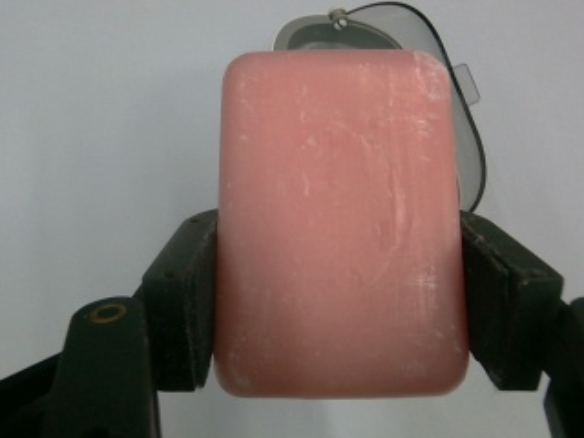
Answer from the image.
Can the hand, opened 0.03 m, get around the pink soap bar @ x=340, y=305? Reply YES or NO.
NO.
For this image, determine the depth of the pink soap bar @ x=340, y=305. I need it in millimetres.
Maybe 82 mm.
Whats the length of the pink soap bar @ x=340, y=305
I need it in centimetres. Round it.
It's 8 cm long.
